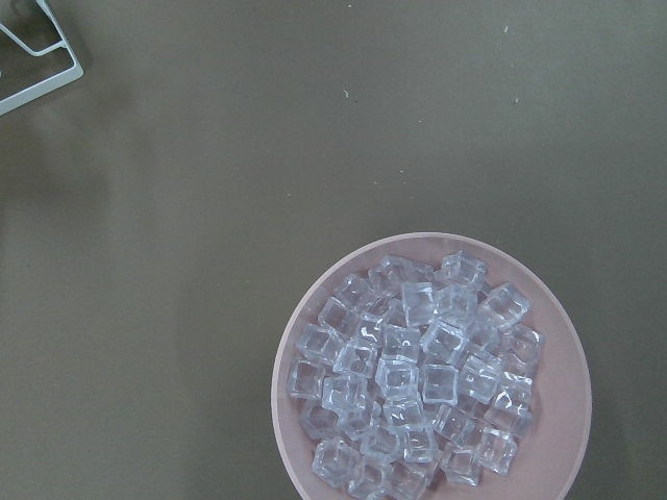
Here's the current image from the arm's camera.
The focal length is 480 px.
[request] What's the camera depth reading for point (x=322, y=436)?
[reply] approximately 13.0in
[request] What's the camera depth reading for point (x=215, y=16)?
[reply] approximately 17.0in
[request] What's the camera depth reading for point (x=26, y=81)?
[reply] approximately 16.0in
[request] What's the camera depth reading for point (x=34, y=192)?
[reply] approximately 15.6in
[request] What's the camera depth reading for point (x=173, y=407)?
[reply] approximately 14.8in
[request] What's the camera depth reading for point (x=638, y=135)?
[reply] approximately 17.5in
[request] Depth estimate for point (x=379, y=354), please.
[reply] approximately 13.1in
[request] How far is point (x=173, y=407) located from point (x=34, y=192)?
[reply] approximately 8.2in
